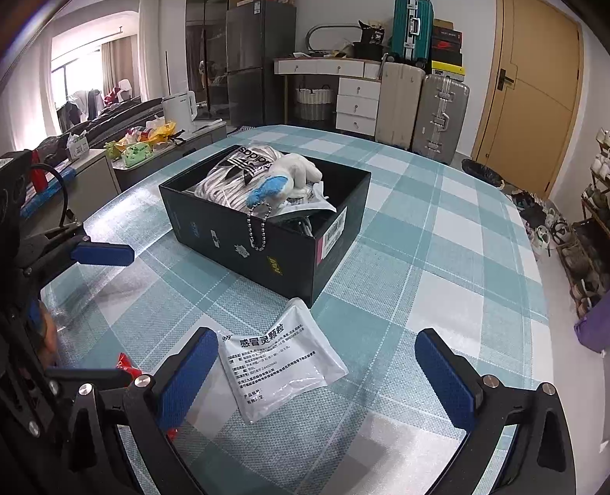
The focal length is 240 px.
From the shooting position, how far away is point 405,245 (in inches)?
9.80

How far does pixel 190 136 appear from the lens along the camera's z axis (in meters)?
0.919

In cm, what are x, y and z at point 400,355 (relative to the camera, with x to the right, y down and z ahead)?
(7.2, 8.1, 15.7)

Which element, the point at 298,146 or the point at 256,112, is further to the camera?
the point at 256,112

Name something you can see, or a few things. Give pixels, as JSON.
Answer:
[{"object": "white-and-blue plush", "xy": [289, 176]}]

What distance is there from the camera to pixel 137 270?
8.52 inches

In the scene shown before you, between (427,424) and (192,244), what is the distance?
0.867ft

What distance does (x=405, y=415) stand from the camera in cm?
12.2

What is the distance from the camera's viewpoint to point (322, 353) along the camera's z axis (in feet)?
0.497

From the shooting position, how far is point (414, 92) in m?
1.324

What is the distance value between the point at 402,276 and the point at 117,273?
1.013 feet

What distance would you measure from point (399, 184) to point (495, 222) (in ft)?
0.584

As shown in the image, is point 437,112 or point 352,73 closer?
point 437,112

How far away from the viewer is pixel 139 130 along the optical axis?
0.829m

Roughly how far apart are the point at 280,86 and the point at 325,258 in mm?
2373

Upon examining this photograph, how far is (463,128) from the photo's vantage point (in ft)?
5.298

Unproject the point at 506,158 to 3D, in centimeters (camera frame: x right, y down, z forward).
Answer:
(180.0, -86.4, 148.8)
